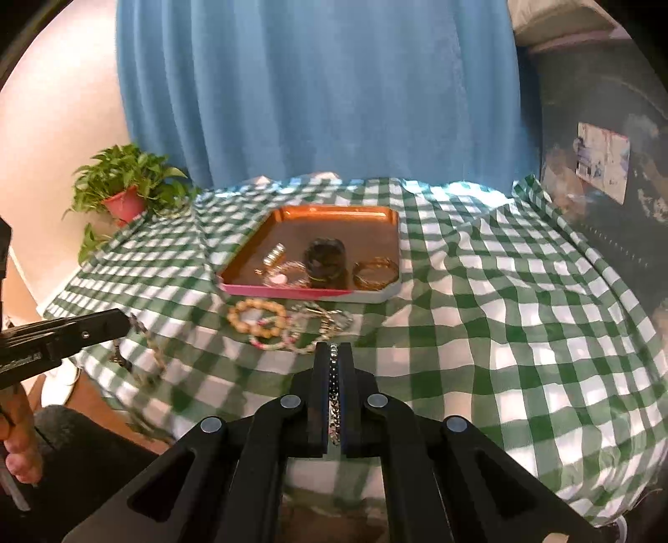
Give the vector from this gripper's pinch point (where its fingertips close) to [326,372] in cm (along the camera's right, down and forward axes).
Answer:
(-0.4, -0.2, -3.3)

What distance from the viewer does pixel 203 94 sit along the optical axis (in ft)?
1.66

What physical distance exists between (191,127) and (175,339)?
677 millimetres

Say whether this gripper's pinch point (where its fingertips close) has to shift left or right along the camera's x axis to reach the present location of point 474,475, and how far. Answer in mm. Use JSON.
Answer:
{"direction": "right", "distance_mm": 34}

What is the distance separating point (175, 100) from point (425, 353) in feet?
2.91

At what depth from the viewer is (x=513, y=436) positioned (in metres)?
0.14

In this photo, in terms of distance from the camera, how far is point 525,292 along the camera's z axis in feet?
0.85

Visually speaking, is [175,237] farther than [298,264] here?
Yes

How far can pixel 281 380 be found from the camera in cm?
22.4

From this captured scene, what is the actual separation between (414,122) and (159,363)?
0.64 meters

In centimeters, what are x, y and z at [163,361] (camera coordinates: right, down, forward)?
(-20.0, 9.2, 24.6)

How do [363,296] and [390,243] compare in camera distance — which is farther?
[390,243]

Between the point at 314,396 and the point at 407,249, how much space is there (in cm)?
32.8

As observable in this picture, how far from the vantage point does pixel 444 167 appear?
20.34 inches

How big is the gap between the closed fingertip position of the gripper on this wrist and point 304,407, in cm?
5.2

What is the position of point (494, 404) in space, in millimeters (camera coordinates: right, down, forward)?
(141, 106, 173)

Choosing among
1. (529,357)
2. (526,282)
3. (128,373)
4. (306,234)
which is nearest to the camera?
(529,357)

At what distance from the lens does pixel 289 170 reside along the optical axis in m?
0.66

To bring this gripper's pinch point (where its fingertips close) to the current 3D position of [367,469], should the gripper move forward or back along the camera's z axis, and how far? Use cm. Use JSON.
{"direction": "forward", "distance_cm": 2.0}

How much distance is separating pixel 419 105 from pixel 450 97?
0.08 metres

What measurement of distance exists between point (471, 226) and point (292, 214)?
34.8cm

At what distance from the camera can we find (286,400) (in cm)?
7.9

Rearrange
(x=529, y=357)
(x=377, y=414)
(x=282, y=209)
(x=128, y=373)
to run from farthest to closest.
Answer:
(x=282, y=209)
(x=128, y=373)
(x=529, y=357)
(x=377, y=414)

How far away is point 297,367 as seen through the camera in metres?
0.23

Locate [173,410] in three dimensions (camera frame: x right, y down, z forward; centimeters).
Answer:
(-15.8, 12.6, 19.6)

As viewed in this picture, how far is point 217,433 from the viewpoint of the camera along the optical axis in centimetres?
6.1

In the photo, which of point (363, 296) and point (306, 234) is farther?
point (306, 234)
